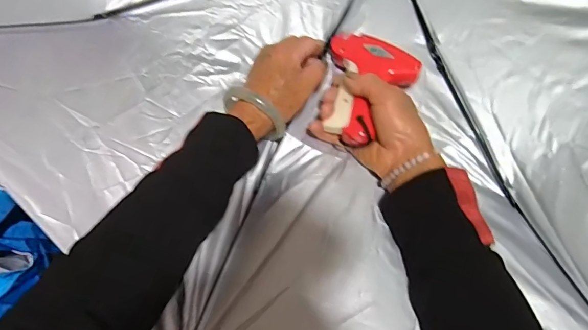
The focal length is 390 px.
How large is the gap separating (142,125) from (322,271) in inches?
8.72

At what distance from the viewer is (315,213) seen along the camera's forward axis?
383 millimetres

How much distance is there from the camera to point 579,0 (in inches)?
16.05

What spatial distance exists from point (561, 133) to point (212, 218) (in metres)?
0.345

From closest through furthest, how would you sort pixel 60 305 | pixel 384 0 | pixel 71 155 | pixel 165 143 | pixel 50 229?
pixel 60 305 → pixel 50 229 → pixel 71 155 → pixel 165 143 → pixel 384 0

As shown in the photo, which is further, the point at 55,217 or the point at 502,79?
the point at 502,79

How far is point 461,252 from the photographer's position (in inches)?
12.92

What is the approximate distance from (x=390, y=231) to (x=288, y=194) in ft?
0.345

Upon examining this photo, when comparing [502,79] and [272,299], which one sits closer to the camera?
[272,299]

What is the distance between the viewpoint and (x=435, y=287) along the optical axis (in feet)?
1.103

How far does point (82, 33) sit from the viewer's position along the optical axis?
1.322 ft

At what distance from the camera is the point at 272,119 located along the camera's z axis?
0.371 metres

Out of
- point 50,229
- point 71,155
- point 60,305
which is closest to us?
point 60,305

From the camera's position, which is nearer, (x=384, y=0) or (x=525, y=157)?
(x=525, y=157)

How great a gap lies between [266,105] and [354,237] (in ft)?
0.483

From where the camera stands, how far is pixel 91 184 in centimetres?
35.2

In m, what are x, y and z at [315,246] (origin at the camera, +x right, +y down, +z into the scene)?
(0.020, 0.076, 0.366)

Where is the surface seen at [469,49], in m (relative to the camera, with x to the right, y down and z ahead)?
(0.190, -0.125, 0.428)

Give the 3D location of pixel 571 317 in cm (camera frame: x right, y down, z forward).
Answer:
(22.3, 12.3, 31.8)

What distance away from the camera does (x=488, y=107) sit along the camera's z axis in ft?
1.356

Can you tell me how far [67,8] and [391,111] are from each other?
13.30 inches

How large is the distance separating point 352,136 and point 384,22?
15.2cm

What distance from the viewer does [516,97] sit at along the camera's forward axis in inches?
16.02
